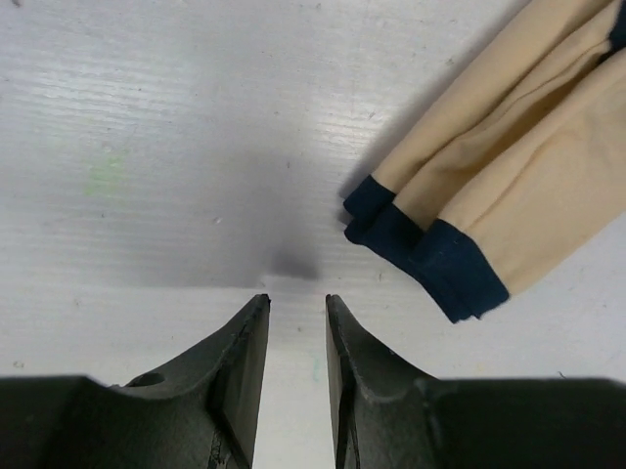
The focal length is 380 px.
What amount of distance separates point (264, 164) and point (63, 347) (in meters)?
0.12

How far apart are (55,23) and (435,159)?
11.4 centimetres

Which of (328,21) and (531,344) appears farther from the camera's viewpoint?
(531,344)

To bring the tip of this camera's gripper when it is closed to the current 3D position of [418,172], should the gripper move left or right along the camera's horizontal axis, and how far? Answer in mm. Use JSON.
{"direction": "right", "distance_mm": 42}

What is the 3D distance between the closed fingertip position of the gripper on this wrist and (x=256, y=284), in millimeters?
20

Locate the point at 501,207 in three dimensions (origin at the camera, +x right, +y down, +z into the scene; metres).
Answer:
(0.065, -0.011, 0.136)

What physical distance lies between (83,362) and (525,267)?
0.634 ft

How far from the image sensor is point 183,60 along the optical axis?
106 millimetres

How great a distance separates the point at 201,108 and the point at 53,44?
0.04m

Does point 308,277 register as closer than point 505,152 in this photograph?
No

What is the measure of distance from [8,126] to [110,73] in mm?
34

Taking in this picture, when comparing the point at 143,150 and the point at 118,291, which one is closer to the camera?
the point at 143,150

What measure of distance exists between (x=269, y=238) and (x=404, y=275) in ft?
0.20

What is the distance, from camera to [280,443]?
232 millimetres

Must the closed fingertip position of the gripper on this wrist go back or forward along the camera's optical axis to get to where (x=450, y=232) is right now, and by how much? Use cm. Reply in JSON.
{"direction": "back", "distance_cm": 2.3}

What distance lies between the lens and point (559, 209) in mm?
144

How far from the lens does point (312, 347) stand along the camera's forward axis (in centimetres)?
18.5

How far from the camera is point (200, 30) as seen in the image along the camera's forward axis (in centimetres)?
10.3

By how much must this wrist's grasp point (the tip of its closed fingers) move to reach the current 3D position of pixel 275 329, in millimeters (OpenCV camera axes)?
(-12, 18, 26)

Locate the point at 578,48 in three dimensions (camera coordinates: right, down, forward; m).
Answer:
(0.075, -0.055, 0.109)

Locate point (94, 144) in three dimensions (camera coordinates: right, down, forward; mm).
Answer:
(-69, -29, 115)

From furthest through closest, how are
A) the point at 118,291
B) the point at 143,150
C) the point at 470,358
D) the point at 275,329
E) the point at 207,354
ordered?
the point at 470,358, the point at 275,329, the point at 118,291, the point at 143,150, the point at 207,354

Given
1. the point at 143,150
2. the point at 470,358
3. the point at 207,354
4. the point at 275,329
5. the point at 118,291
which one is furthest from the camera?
the point at 470,358

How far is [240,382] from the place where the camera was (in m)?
0.09

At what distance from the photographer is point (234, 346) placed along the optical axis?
3.68 inches

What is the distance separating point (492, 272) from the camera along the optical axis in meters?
0.14

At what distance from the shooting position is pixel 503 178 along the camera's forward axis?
0.12 m
